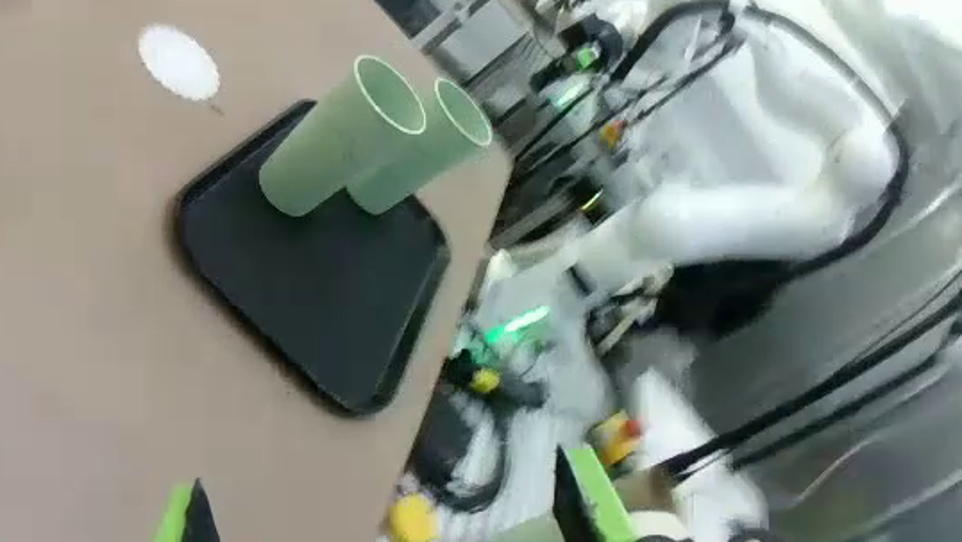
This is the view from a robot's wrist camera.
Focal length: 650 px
In the real world, how wide is the cups? [millimetres] Reply in plain English. -> I'd put it at 70 millimeters.
I'd like the real length of the cups, please. [millimetres] Reply in plain English. -> Around 162 millimeters, longest side.
